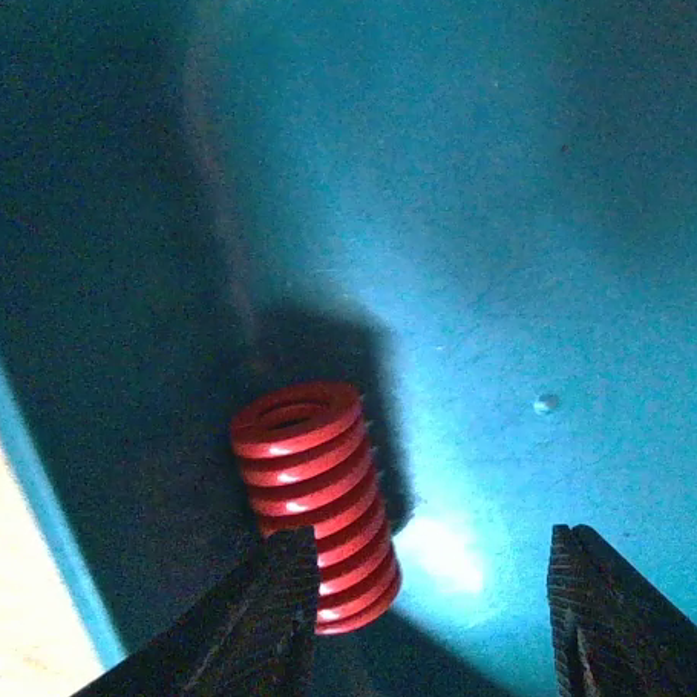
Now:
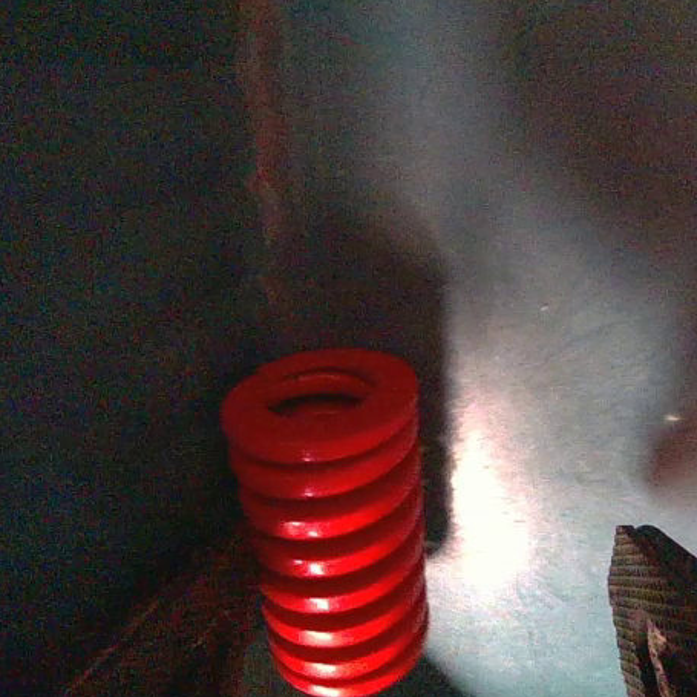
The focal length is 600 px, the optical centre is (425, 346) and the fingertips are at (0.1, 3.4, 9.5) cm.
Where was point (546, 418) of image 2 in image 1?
[458, 420]
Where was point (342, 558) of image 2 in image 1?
[322, 524]
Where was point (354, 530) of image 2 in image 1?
[329, 502]
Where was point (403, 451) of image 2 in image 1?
[356, 441]
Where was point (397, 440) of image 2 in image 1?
[350, 433]
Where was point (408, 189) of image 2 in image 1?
[336, 286]
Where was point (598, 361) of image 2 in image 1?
[482, 376]
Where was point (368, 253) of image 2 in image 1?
[313, 326]
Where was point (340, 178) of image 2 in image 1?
[290, 288]
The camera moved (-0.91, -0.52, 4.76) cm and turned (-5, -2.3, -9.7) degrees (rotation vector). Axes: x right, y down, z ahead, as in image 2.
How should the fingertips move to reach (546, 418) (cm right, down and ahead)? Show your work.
In image 1: (458, 420)
Lens distortion: small
Corrected for the turn = (458, 420) rotated by (5, 2.3, 9.7) degrees = (473, 374)
Shift in x = 473 - 546 = -73 px
Pixels from centre = 473 - 425 = 48 px
Depth = (focal length * move right - pixels from centre * move ahead) / shift = (600 * (-0.91) - 48 * 4.76) / (-73) = (-546 - 228.48) / (-73) = -774.48 / (-73) = 10.6 cm
Right of the camera = (x - centre x) * depth / focal length = (546 - 425) * 10.6 / 600 = 2.1 cm
Down from the camera = (y - centre y) * depth / focal length = (418 - 346) * 10.6 / 600 = 1.3 cm
Offset = (right, down, depth) - fingertips = (2.1, 1.3, 10.6) - (0.1, 3.4, 9.5) = (2.0, -2.1, 1.1) cm
If I closed now, would that point be between the fingertips? no
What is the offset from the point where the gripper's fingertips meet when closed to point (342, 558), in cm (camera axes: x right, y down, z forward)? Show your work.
In image 1: (322, 524)
Lens distortion: small
Corrected for the turn = (322, 524) rotated by (5, 2.3, 9.7) degrees = (325, 450)
Shift in y = 450 - 558 = -108 px
Pixels from centre = 450 - 346 = 104 px
Depth = (focal length * move down - pixels from centre * move ahead) / shift = (600 * (-0.52) - 104 * 4.76) / (-108) = (-312 - 495.04) / (-108) = -807.04 / (-108) = 7.5 cm
Right of the camera = (x - centre x) * depth / focal length = (342 - 425) * 7.5 / 600 = -1.0 cm
Down from the camera = (y - centre y) * depth / focal length = (558 - 346) * 7.5 / 600 = 2.6 cm
Offset = (right, down, depth) - fingertips = (-1.0, 2.6, 7.5) - (0.1, 3.4, 9.5) = (-1.1, -0.8, -2.0) cm
If I closed now, would that point be between the fingertips? maybe
